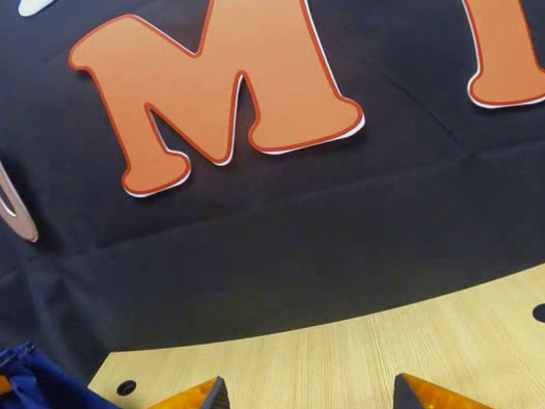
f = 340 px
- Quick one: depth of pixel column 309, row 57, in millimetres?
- roughly 391 mm
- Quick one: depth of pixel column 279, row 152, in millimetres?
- roughly 455 mm
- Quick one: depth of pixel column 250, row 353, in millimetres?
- roughly 569 mm
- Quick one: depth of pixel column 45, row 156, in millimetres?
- roughly 512 mm
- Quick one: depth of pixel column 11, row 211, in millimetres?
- roughly 594 mm
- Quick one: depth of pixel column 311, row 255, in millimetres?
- roughly 529 mm
